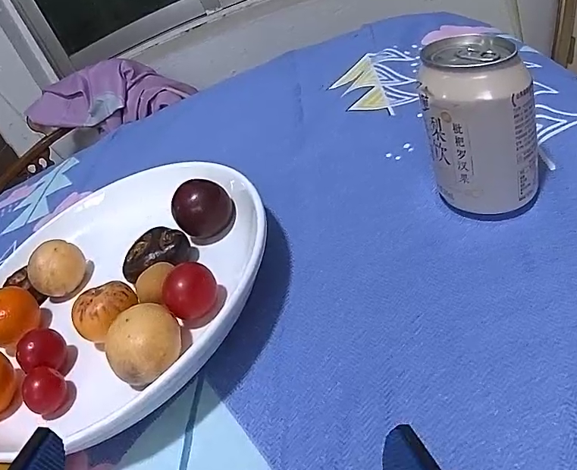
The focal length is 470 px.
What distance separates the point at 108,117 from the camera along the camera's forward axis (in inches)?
41.96

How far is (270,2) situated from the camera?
124.3cm

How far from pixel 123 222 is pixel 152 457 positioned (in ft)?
0.702

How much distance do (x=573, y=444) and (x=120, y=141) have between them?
544 millimetres

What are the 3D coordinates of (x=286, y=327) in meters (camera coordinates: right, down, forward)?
(0.000, 0.047, 0.238)

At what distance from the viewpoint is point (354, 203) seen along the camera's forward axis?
0.989 feet

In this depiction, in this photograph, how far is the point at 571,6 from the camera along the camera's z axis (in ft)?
3.454

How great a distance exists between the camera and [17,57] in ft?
4.009

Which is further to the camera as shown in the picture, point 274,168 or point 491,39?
point 274,168

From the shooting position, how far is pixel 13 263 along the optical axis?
1.145ft

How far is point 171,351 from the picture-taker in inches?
8.53

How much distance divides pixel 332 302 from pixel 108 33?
146.4cm

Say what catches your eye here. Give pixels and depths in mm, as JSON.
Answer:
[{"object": "drink can", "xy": [481, 127], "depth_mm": 216}, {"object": "white oval plate", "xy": [231, 253], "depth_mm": 286}]

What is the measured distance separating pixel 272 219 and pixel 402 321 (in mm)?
131

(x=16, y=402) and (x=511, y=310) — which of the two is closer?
(x=511, y=310)

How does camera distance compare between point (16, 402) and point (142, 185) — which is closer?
point (16, 402)

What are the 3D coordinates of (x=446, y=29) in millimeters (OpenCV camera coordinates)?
(182, -236, 474)

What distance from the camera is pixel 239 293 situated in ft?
0.707
